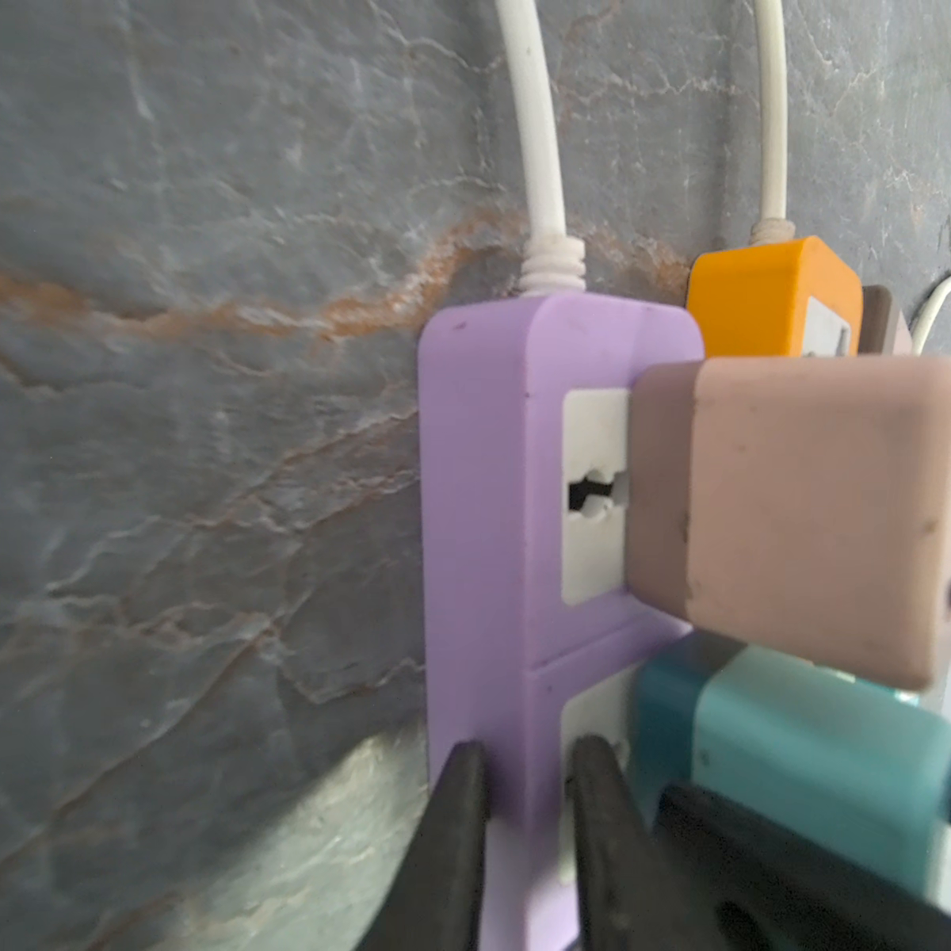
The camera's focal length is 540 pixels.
1. Holding the camera still, in which sideways direction must the beige plug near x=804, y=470 be moved to be centred in the image?
[A] left
[B] right
A
2. Which direction on screen, down or up, brings the purple power strip to the beige plug?
[A] up
[B] down
A
3. Toward the beige plug: must the purple power strip shift left or right in the frame?
[A] right
[B] left
A
